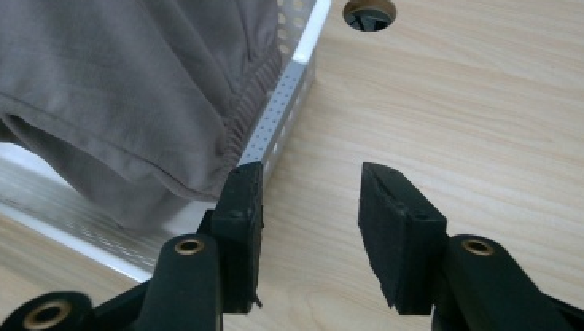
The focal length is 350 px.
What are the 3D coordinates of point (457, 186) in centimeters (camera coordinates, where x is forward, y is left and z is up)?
(25.0, -11.8, -1.5)

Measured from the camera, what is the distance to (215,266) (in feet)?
0.21

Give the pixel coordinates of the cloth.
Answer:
(105, 72)

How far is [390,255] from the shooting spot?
0.08m

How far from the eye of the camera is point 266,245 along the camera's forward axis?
24.5cm

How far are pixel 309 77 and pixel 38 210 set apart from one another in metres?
0.25

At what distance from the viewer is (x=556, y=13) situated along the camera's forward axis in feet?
1.01

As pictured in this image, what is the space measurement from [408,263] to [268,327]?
175 millimetres

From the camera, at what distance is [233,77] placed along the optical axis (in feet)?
0.77

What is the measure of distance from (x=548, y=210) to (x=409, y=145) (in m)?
0.10

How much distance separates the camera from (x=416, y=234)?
0.07m

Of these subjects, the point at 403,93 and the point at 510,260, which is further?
the point at 403,93

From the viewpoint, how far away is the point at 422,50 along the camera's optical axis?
304 millimetres

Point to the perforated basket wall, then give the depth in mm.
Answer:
[287,105], 195 mm

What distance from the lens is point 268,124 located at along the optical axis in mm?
189

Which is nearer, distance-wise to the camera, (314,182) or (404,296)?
(404,296)

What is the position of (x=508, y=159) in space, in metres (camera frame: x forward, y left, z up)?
(0.255, -0.157, 0.004)

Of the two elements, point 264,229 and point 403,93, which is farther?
point 403,93

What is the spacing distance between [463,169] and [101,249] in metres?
0.24
